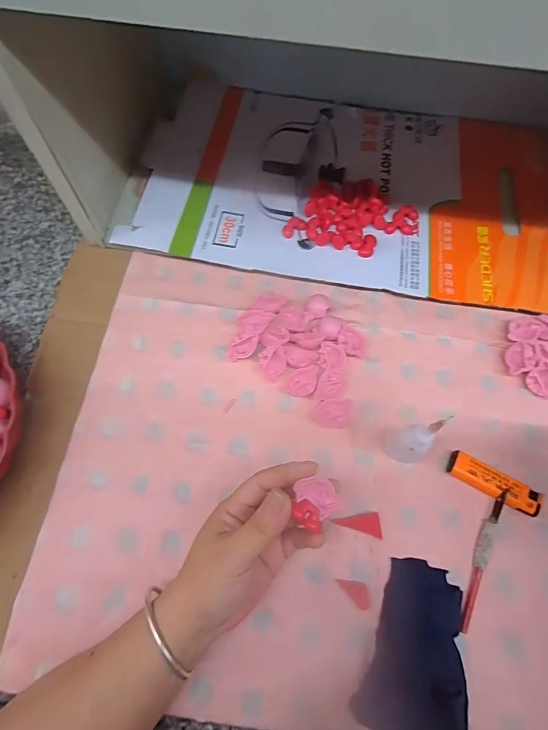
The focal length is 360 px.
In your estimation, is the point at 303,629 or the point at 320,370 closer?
the point at 303,629

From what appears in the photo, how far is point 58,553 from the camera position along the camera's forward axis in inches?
11.74

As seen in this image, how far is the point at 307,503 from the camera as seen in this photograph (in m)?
0.24

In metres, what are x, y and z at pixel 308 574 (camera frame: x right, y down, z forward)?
(0.030, 0.177, 0.307)

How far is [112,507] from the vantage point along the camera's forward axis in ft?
1.03

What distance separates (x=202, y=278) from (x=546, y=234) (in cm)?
40.1

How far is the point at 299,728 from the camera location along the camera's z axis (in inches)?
10.56

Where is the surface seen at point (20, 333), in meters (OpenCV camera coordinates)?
(-0.268, -0.034, 0.384)

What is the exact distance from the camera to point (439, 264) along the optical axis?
1.347ft

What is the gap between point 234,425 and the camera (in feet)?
1.16

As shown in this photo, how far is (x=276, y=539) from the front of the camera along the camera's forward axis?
275 millimetres

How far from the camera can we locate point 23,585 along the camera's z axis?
28.9 cm

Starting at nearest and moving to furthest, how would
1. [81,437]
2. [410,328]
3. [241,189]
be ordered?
[81,437] < [410,328] < [241,189]

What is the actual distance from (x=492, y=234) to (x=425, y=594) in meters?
0.39

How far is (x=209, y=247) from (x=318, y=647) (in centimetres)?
39.0

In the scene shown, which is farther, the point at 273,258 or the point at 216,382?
the point at 273,258

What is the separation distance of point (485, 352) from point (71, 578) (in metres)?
0.44

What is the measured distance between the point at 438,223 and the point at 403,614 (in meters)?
0.41

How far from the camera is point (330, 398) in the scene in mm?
353

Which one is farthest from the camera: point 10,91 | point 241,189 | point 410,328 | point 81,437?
point 241,189

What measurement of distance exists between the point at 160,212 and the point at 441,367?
0.35 meters

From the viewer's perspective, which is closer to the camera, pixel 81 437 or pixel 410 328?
pixel 81 437

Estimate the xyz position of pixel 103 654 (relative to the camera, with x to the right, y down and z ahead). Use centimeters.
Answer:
(-11.3, 19.3, 24.1)
